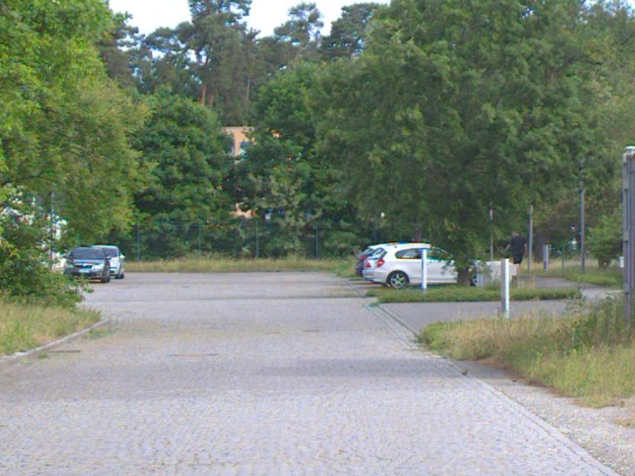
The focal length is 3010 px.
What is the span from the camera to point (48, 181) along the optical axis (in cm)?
6191

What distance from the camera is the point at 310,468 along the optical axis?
64.9 ft

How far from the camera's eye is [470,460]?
20.6 m

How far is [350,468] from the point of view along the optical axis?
19755 mm
